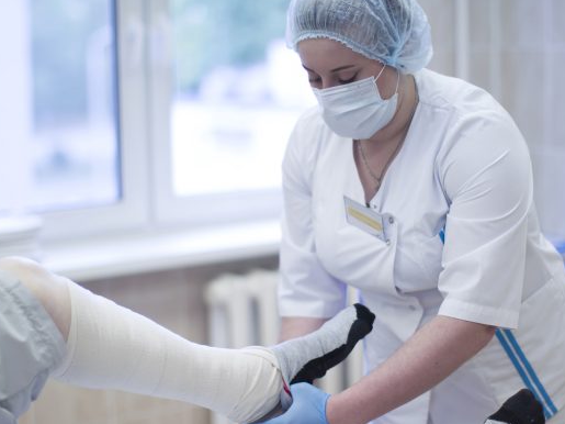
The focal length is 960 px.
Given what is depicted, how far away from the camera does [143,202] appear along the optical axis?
296 centimetres

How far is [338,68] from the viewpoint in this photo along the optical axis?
164 centimetres

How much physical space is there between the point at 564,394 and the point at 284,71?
1.75 m

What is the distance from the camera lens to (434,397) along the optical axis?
1776 mm

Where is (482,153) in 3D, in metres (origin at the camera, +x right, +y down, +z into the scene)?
(0.32, -0.09, 1.55)

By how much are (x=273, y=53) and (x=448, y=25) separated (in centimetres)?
57

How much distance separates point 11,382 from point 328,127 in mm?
733

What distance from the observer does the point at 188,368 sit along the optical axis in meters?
1.55

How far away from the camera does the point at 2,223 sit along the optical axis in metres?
2.51

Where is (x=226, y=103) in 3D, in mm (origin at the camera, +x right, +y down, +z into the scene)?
(-182, -351, 3119)

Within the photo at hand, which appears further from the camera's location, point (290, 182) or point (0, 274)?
point (290, 182)

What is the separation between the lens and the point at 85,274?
8.36 ft

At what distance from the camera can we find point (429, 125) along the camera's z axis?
166cm

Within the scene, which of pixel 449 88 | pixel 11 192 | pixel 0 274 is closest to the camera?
pixel 0 274

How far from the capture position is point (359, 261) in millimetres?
1720

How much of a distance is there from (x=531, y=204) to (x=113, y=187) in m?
1.65

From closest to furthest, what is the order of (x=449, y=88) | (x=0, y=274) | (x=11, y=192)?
(x=0, y=274)
(x=449, y=88)
(x=11, y=192)

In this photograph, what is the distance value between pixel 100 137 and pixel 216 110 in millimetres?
397

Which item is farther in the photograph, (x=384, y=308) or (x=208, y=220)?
(x=208, y=220)

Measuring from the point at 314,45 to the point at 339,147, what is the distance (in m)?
0.25

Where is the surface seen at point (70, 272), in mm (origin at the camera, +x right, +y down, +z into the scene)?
(-556, 160, 2532)

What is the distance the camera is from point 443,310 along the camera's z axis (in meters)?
1.56

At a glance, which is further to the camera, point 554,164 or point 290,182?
point 554,164
